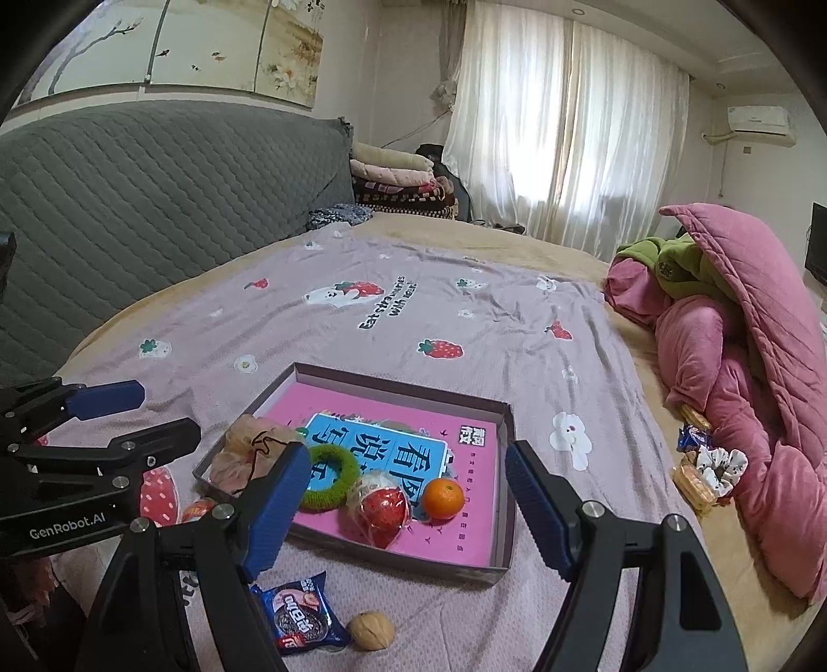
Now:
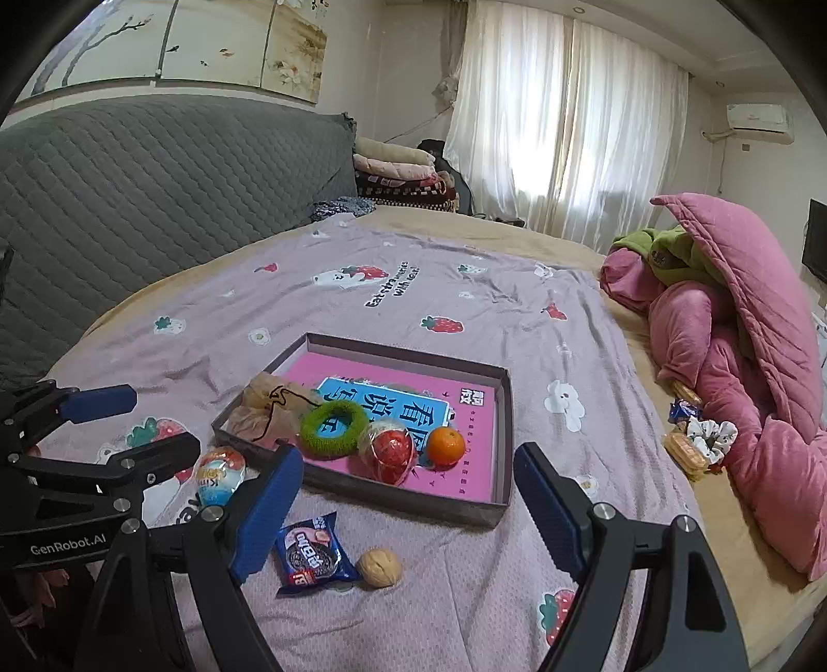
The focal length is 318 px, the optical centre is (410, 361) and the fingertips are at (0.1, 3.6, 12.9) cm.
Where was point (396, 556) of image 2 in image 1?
[389, 619]
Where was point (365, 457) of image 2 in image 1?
[355, 516]
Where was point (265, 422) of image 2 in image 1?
[249, 471]
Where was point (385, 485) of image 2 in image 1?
[377, 549]
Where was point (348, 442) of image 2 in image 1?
[337, 495]
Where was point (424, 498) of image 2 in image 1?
[419, 561]
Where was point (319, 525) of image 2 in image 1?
[307, 588]
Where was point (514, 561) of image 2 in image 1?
[513, 620]
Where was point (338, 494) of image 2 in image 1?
[328, 551]
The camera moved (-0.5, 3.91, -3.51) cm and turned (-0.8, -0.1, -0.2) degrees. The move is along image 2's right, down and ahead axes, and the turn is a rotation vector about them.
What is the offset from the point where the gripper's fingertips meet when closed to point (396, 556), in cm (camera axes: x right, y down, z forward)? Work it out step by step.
Same point in image 1: (389, 619)
Lens distortion: too large to triangulate
Depth by eye ≈ 22.2 cm
Right of the camera ≈ -1.2 cm
Down from the camera ≈ 15.7 cm
From the fingertips = (right, down, depth) - fingertips = (-1.2, 15.7, 22.2) - (0.1, 3.6, 12.9) = (-1.3, 12.1, 9.3) cm
Between the fingers? no
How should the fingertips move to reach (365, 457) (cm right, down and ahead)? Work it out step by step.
Same point in image 1: (355, 516)
Lens distortion: too large to triangulate
Depth by eye ≈ 27.6 cm
Right of the camera ≈ -4.1 cm
Down from the camera ≈ 8.7 cm
From the fingertips = (right, down, depth) - fingertips = (-4.1, 8.7, 27.6) - (0.1, 3.6, 12.9) = (-4.2, 5.1, 14.7) cm
Between the fingers? no
